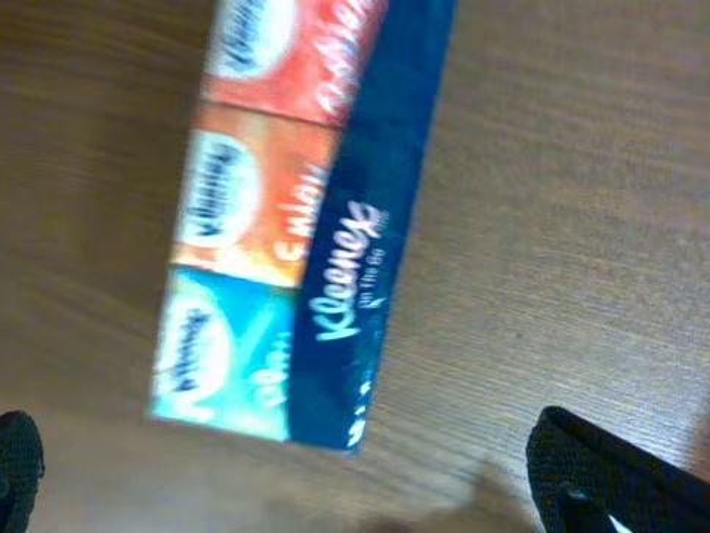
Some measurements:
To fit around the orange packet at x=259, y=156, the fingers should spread 4.4 centimetres.
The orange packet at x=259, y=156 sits 15.2 centimetres from the camera.
